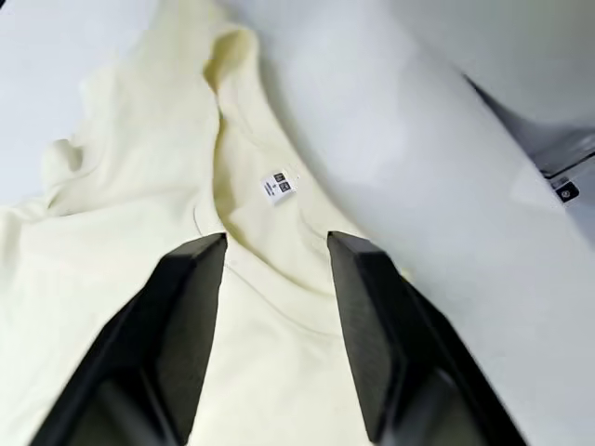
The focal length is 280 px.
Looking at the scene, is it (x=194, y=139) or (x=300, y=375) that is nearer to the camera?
(x=300, y=375)

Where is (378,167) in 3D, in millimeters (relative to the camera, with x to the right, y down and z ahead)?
(41, -35, 141)

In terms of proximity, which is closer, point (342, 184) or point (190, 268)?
point (190, 268)

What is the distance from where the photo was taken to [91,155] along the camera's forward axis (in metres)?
0.25

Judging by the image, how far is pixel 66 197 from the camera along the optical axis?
24.7 centimetres

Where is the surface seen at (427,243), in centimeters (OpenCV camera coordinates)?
(6.0, 0.3, 13.0)

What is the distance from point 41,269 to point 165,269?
27.7 cm

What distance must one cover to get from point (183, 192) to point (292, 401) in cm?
14.9

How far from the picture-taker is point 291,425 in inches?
5.63

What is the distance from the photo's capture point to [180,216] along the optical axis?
195 mm

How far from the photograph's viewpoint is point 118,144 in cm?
23.5

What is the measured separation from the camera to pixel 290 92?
170 mm

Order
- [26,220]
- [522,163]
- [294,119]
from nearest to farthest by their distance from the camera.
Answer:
[522,163], [294,119], [26,220]

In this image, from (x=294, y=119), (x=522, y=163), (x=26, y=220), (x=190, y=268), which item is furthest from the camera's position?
(x=26, y=220)

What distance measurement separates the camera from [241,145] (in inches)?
6.95

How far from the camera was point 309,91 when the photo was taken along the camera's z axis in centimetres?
16.5

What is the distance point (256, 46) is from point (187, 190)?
105 millimetres

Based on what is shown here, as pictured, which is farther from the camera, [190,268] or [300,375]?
[300,375]

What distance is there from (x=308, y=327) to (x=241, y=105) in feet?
0.46

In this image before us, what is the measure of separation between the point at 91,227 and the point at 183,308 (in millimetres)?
210

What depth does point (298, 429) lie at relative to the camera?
14.1 centimetres

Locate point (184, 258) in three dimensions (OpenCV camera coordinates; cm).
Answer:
(-2.9, 0.6, 7.3)
